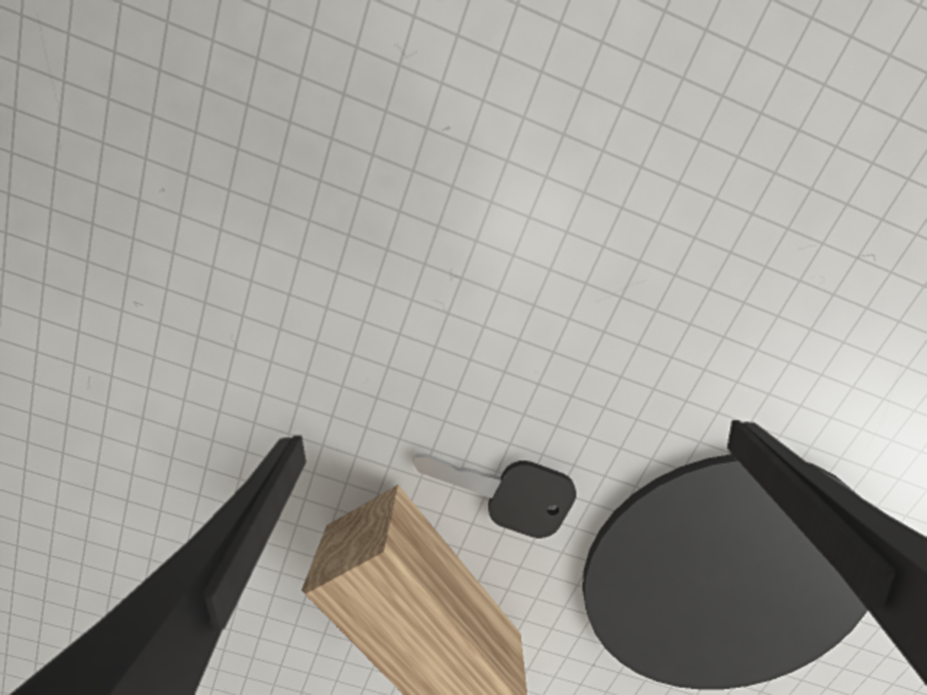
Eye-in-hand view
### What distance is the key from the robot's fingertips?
0.061 m

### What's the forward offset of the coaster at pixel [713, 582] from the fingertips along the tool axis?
0.039 m

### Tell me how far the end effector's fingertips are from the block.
0.069 m

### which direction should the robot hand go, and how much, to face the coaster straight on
right: 0.074 m, down: 0.079 m

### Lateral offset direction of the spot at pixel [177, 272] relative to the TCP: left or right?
left

